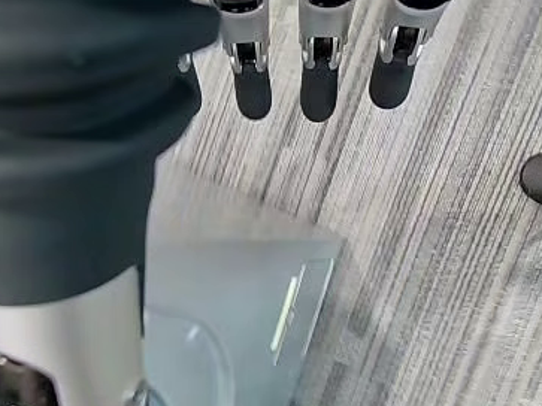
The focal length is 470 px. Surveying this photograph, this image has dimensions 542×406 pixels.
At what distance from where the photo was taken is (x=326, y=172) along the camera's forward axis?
0.682m

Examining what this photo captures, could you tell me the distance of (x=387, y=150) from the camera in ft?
2.100

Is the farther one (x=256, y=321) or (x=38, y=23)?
(x=256, y=321)

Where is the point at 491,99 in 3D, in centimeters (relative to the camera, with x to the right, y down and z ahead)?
(27.2, -12.7, 58.3)

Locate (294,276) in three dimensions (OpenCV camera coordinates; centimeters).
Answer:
(2.8, 8.7, 54.9)

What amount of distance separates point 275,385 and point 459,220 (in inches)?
12.24

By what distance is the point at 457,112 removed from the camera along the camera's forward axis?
601 millimetres

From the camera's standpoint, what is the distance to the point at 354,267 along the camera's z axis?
65.1 centimetres

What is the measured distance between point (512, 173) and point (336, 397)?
0.377m

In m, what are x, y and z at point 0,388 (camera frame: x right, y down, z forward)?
(-0.039, 0.027, 0.069)

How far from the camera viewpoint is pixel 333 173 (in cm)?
67.6

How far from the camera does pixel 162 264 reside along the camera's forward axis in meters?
0.335

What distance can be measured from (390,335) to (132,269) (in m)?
0.603

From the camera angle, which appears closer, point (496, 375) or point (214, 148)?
point (496, 375)

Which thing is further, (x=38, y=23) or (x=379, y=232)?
(x=379, y=232)

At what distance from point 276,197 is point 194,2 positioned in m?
0.656

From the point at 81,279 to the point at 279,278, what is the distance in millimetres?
453

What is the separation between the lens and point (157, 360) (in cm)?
35.2

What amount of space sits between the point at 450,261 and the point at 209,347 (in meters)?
0.339

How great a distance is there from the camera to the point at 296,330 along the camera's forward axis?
59.9 cm

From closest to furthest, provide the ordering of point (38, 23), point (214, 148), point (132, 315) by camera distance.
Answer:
point (38, 23)
point (132, 315)
point (214, 148)

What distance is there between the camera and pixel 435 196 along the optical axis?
60.6 cm

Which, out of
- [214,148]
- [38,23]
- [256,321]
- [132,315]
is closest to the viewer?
[38,23]
